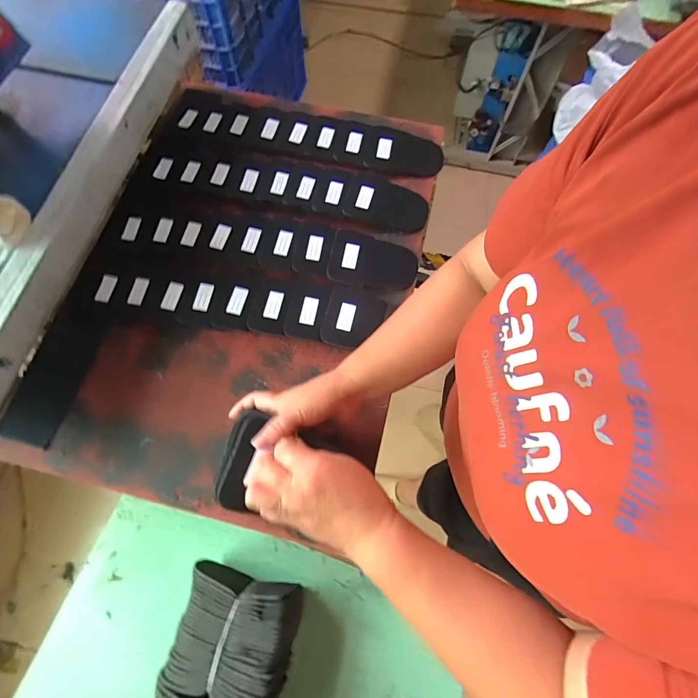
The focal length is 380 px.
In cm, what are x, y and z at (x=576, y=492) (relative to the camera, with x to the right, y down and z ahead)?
(13.7, 8.6, 22.8)

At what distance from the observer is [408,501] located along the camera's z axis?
1176 mm

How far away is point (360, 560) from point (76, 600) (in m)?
0.452

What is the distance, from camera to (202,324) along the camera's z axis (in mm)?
547

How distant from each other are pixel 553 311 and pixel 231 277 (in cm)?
44.5

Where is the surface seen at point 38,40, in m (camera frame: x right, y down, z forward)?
(-0.503, -0.500, 0.616)

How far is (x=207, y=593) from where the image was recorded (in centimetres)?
45.1

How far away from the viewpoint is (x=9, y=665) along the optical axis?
108.7cm

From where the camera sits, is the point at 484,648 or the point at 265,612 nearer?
the point at 484,648

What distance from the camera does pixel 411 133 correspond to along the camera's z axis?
2.151 ft

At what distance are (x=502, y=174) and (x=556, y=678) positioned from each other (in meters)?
1.790

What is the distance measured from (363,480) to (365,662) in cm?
32.0

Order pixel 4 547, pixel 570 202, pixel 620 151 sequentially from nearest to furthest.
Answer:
1. pixel 620 151
2. pixel 570 202
3. pixel 4 547

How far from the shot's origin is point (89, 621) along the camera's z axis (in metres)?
0.505

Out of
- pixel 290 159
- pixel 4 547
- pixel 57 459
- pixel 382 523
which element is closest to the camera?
pixel 382 523

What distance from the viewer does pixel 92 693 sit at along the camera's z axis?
47.2cm

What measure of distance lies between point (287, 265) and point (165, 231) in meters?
0.205

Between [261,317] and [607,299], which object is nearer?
[607,299]

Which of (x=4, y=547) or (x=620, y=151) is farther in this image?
(x=4, y=547)

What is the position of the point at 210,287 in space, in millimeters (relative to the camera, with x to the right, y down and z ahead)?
(-202, -90, 554)

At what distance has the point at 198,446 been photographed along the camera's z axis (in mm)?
496

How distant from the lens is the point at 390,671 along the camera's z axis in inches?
19.09

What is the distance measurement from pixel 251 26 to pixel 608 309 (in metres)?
1.437
